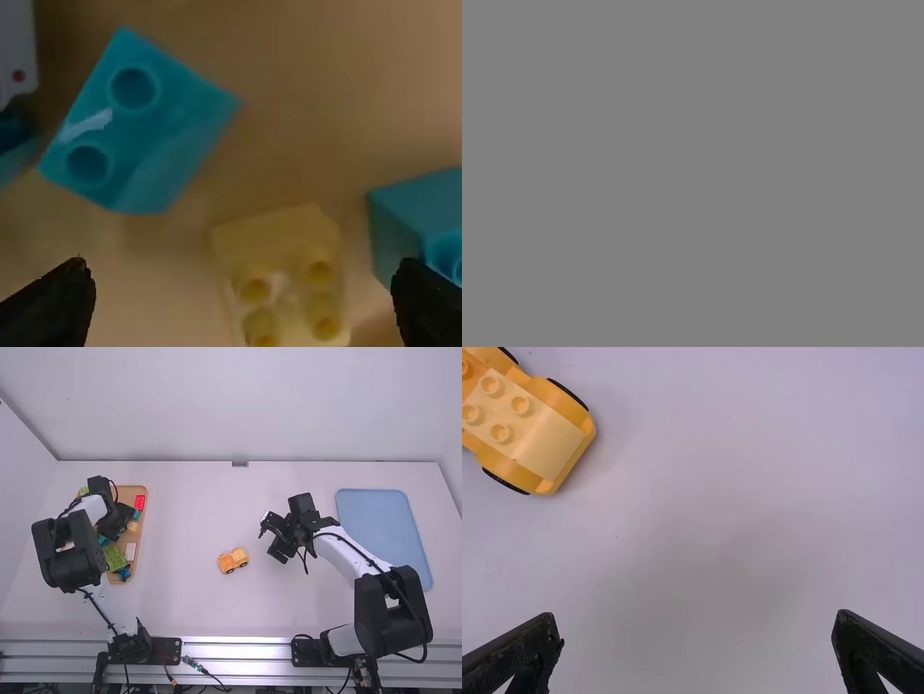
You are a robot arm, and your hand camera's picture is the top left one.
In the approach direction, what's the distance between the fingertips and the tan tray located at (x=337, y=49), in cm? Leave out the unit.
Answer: 3.5
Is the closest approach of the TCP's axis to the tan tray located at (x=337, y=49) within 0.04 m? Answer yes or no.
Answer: no
